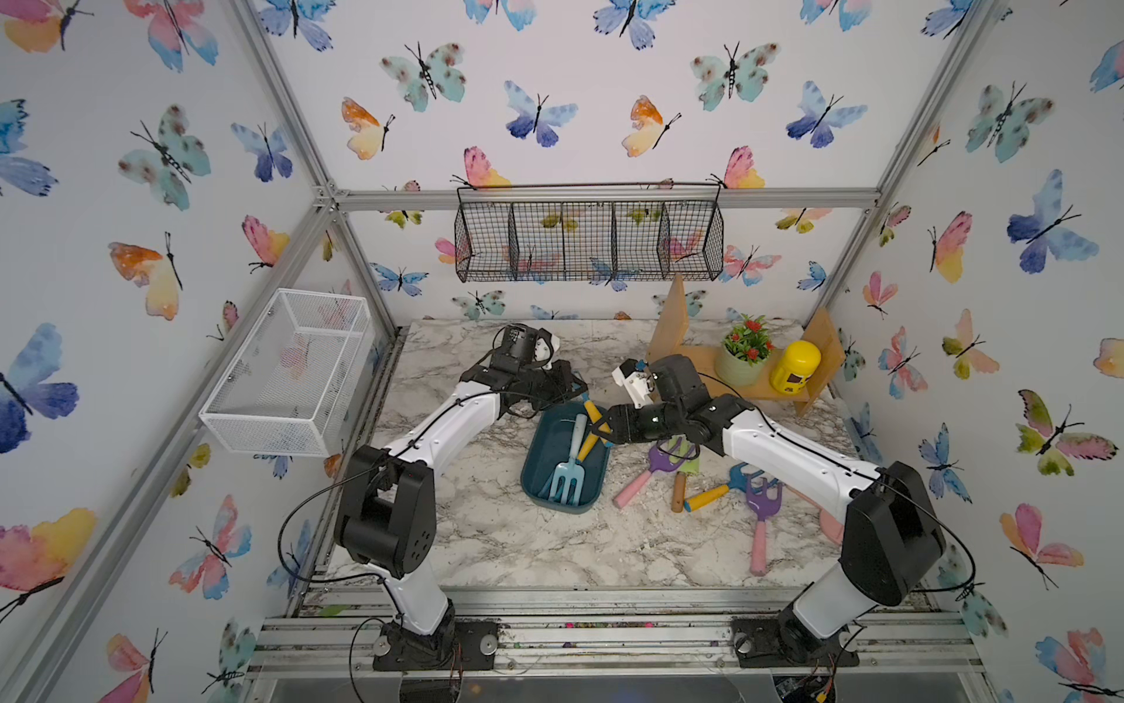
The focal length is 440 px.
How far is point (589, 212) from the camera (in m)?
0.958
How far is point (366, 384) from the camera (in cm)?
117.9
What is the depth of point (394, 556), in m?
0.470
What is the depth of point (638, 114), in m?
0.854
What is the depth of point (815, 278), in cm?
114.6
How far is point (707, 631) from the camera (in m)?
0.773
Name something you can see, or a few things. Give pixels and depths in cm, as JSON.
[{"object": "yellow canister", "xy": [799, 359], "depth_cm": 92.1}, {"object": "potted red flower plant", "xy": [750, 331], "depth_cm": 90.1}]
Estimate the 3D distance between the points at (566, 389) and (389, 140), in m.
0.614
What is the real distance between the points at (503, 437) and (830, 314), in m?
0.912
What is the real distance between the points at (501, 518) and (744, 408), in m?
0.542
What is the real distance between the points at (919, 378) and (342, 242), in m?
1.265
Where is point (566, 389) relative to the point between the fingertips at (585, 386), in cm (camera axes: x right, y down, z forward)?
-3.4, 0.1, -10.9
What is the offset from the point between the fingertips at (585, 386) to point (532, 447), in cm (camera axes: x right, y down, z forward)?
-11.1, 12.9, 4.8
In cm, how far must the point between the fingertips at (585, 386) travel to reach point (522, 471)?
21.5
